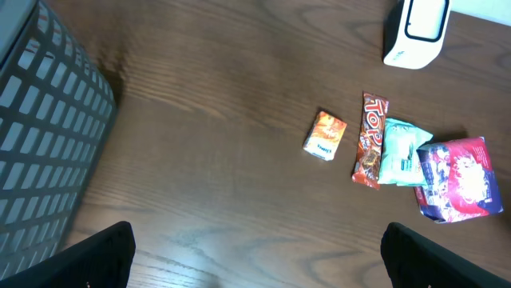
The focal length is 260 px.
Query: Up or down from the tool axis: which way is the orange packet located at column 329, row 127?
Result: Down.
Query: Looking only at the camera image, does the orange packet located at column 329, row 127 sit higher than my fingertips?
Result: Yes.
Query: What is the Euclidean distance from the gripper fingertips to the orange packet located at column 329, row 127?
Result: 0.393 m.
